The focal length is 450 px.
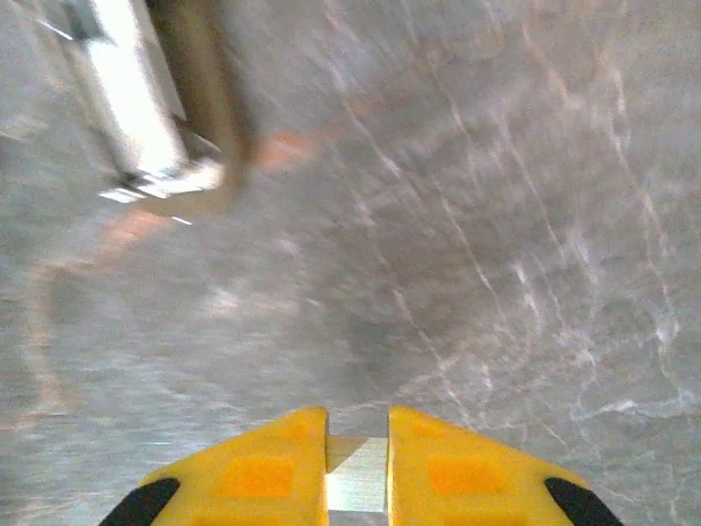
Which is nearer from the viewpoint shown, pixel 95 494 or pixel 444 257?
pixel 444 257

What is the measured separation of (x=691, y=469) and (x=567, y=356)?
0.049 meters

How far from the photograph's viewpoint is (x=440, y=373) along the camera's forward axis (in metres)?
0.110

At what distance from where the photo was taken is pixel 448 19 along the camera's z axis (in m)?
0.080

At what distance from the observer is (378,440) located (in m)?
0.098

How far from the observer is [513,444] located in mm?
116

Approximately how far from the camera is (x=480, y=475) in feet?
0.236

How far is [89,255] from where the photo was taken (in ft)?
0.356

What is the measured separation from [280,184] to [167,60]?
31mm

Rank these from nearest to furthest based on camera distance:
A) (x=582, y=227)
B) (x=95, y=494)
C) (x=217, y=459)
(x=217, y=459)
(x=582, y=227)
(x=95, y=494)

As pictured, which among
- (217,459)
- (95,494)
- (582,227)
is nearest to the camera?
(217,459)

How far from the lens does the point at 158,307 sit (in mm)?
112

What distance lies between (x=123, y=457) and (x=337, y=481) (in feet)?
0.246

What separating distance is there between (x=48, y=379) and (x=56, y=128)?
7.1 centimetres

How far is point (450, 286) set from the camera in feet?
0.330

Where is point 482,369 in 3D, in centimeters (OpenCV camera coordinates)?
(3.2, 2.5, 10.8)

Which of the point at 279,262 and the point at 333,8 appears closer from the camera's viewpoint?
the point at 333,8

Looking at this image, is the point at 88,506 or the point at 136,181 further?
the point at 88,506

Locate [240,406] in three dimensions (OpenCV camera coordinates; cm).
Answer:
(-2.9, 3.8, 12.2)

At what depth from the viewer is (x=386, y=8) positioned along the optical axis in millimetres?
80

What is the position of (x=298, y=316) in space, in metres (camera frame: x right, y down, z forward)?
(-0.012, 0.013, 0.108)

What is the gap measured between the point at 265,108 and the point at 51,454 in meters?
0.125

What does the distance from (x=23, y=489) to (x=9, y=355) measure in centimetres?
5.3
